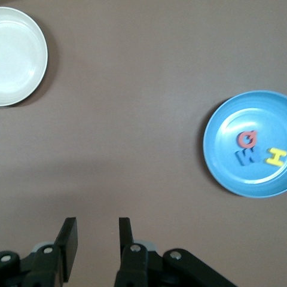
What's the sideways correction so the jaws line up with the blue plate at pixel (230, 173)?
(A) right by 242 mm
(B) left by 242 mm

(A)

Measured only along the gripper's pointing direction, how far away from the fingertips is the blue plate at pixel (230, 173)?
(A) 80 mm
(B) 121 mm
(C) 276 mm
(D) 183 mm

(C)

